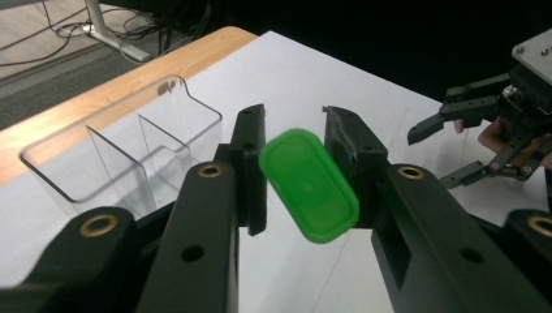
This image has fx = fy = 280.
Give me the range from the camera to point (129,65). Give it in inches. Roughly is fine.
about 60 in

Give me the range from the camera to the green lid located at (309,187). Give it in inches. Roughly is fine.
about 3 in

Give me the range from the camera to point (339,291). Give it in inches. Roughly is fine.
about 10 in

